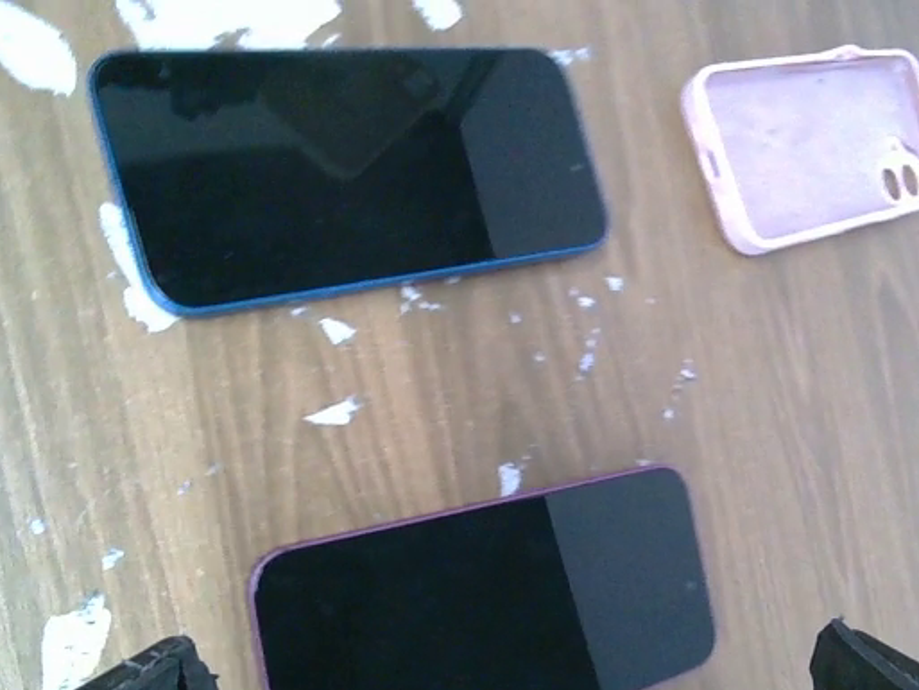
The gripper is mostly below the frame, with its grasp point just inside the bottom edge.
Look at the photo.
Prompt: Operator question: how far should I jog the arm left/right and up/down to center on the pink case at [817, 144]?
1. 13.4 cm right, 5.0 cm down
2. 13.4 cm left, 5.0 cm down
3. 13.4 cm left, 5.0 cm up
4. 13.4 cm right, 5.0 cm up
Response: 4

Prompt: Along the approach axis only, how far from the fingertips to the pink case at [817, 144]?
1. 26.0 cm
2. 17.7 cm
3. 12.0 cm
4. 8.1 cm
Response: 1

